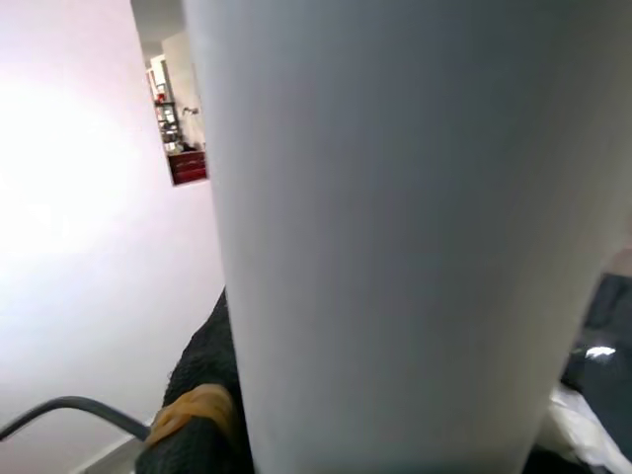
Depth order question: does point (164, 413) come after point (255, 138) going away from the camera? Answer: Yes
Can you tell how far point (233, 205) is from the camera? No need to be exact. Answer: Roughly 5 cm
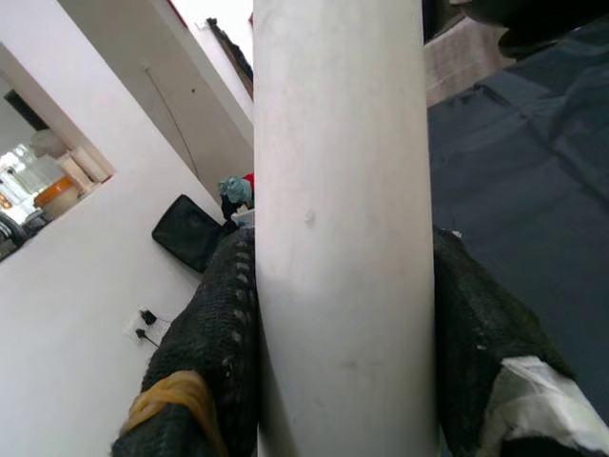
Depth order question: does point (581, 244) come after point (558, 138) going away from the camera? Answer: No
Can you tell how far point (257, 431) is from the camera? No need to be exact. Answer: Roughly 7 cm
